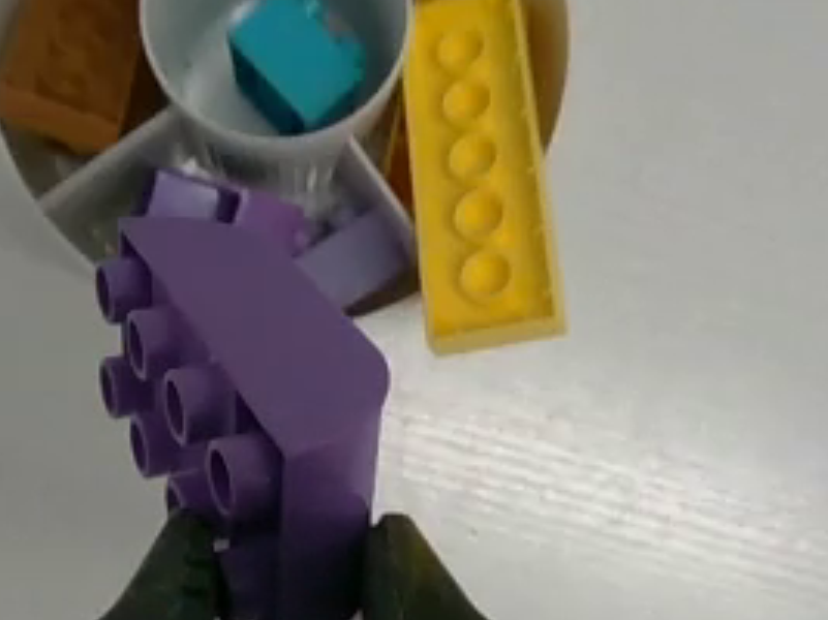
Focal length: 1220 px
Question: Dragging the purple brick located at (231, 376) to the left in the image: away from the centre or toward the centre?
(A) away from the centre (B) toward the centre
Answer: (A) away from the centre

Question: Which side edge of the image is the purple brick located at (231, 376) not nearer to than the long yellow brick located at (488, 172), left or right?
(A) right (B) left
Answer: (A) right

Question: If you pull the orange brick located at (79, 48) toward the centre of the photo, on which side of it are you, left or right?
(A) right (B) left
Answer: (A) right

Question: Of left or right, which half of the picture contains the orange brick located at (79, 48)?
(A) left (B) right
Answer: (A) left

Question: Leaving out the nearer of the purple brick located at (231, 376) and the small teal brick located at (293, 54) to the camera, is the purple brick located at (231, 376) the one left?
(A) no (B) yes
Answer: (A) no

